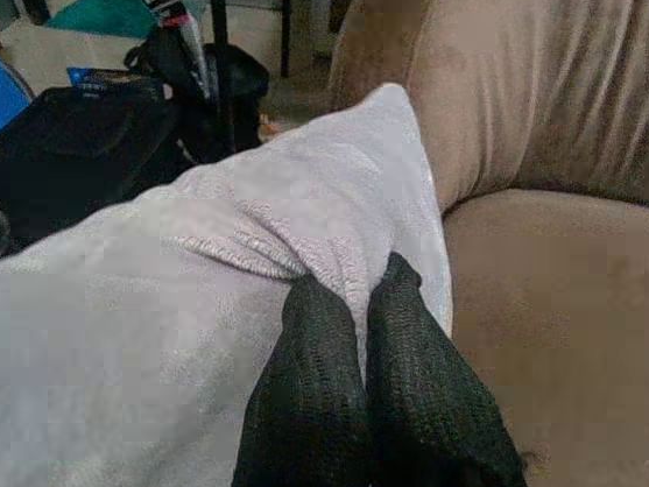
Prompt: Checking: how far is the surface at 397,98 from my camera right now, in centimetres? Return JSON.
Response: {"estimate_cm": 21.4}

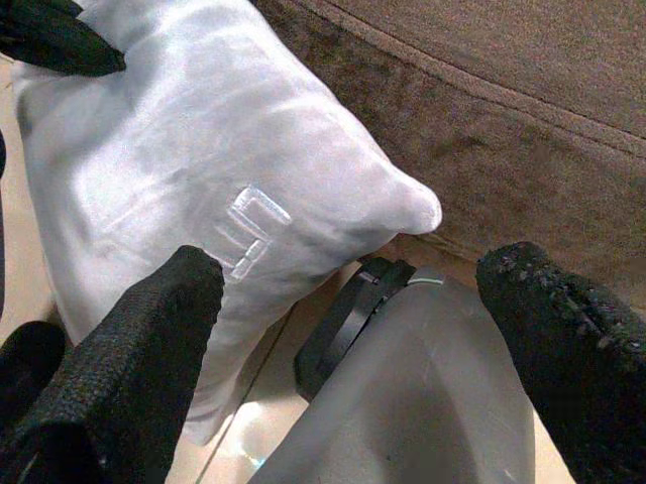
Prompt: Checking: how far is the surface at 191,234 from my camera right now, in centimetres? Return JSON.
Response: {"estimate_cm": 20.4}

